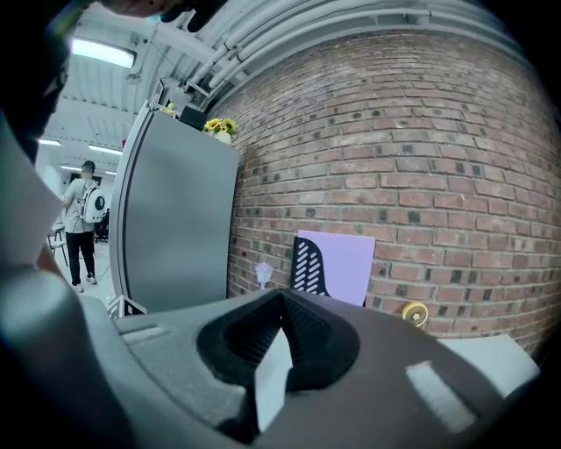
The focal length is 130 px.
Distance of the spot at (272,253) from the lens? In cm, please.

62.6

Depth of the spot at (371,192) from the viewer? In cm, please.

40.3

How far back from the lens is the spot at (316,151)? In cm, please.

53.1

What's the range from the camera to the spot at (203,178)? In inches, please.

22.4

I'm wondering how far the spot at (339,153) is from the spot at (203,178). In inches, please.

24.3

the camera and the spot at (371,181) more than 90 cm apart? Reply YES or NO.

NO.

